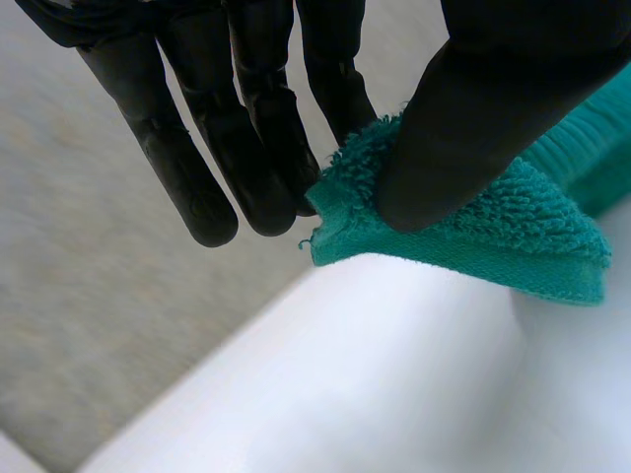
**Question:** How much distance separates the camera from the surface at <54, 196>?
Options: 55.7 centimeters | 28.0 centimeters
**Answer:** 55.7 centimeters

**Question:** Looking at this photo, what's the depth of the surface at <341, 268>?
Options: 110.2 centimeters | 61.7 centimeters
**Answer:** 61.7 centimeters

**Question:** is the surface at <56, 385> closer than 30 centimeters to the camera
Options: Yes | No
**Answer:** No

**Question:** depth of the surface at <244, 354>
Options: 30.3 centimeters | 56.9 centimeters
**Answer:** 56.9 centimeters

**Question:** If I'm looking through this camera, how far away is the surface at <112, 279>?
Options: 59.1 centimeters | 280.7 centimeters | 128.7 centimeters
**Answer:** 59.1 centimeters

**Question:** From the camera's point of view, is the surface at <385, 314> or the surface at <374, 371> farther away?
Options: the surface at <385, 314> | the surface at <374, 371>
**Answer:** the surface at <385, 314>

